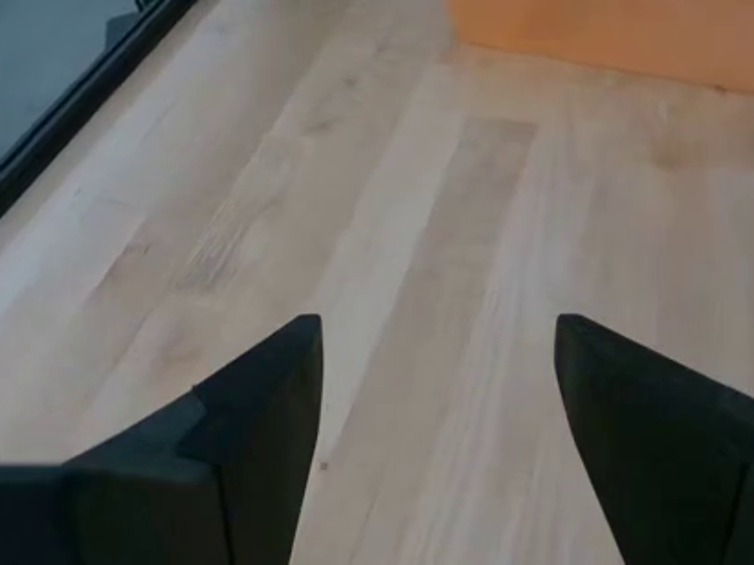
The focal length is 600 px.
**Question:** Suppose a half-photo thumbnail must include the orange bin at pixel (723, 30). Which half, right or left, should it show?
**Answer:** right

**Question:** If this photo were cropped to just its right half, would most of the orange bin at pixel (723, 30) survive the crop?
**Answer:** yes

